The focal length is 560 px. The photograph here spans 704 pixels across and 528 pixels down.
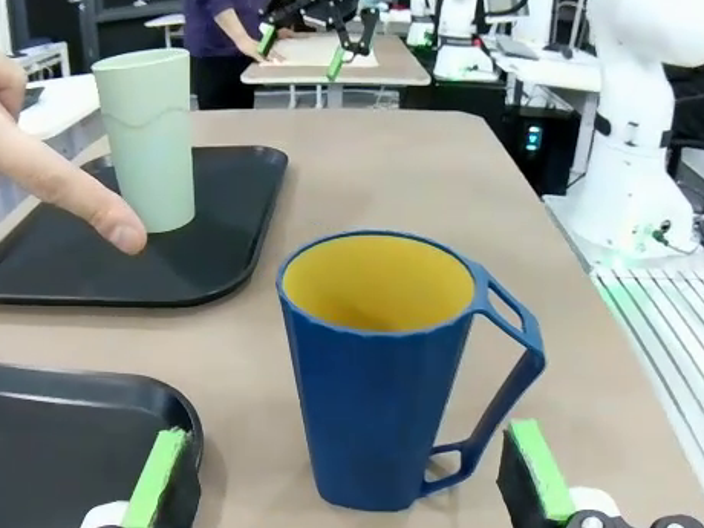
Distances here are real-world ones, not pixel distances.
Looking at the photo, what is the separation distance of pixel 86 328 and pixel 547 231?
16.27 inches

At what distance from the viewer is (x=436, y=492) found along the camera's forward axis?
0.838 feet

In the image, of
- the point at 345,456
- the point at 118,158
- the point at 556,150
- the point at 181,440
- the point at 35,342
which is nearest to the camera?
the point at 181,440

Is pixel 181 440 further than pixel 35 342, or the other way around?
pixel 35 342

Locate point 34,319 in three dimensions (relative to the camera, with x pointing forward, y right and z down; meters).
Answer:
(0.377, -0.244, 0.040)

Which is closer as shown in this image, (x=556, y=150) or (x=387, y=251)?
(x=387, y=251)

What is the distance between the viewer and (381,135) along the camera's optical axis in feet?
2.48

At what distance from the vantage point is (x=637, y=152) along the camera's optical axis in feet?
2.26

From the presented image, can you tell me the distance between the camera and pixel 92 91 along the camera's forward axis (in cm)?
113.6

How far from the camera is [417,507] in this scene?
0.813ft

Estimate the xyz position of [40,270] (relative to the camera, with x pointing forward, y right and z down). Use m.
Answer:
(0.432, -0.271, 0.003)

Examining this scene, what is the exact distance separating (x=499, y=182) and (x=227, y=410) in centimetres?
43.2

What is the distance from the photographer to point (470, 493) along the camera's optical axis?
254 mm

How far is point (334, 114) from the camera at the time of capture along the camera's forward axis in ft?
2.81

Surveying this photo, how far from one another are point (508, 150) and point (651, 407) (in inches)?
103.29

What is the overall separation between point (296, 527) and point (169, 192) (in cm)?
33.8

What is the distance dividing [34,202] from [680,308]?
2.644 ft

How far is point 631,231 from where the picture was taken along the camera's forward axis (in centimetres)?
71.9

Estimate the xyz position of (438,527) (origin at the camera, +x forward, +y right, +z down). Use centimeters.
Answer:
(23.8, 4.1, 12.3)

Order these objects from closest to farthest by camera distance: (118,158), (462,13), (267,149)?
(118,158)
(267,149)
(462,13)

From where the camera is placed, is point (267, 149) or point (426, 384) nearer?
point (426, 384)

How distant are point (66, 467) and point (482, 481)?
21.9 cm

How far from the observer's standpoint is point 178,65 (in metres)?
0.43
